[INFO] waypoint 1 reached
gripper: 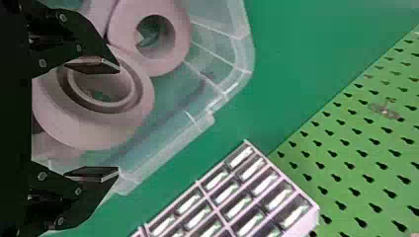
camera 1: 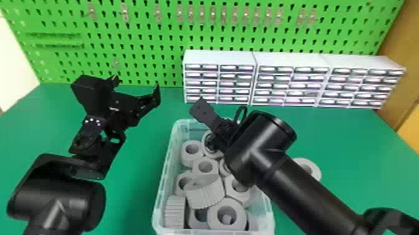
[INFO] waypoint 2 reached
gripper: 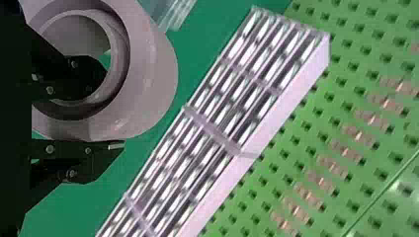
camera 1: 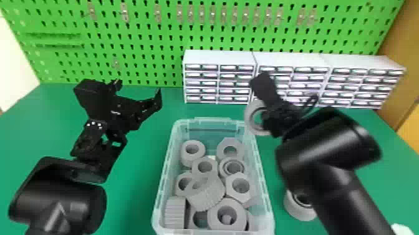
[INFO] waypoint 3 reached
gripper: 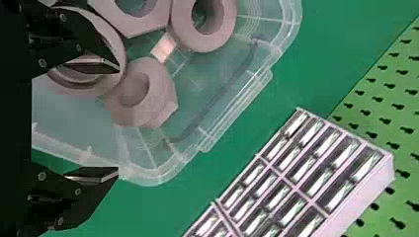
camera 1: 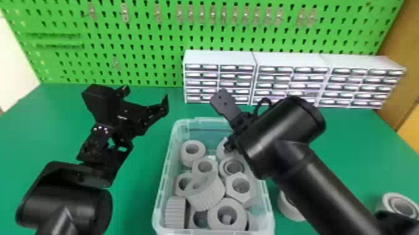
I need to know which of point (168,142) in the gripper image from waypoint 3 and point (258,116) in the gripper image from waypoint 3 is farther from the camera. point (258,116) in the gripper image from waypoint 3
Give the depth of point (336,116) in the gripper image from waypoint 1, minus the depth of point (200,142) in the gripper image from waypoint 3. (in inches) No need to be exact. 15 inches
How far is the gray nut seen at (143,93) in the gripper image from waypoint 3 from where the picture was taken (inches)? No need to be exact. 11 inches
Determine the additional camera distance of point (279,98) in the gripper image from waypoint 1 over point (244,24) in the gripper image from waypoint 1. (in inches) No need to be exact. 14 inches
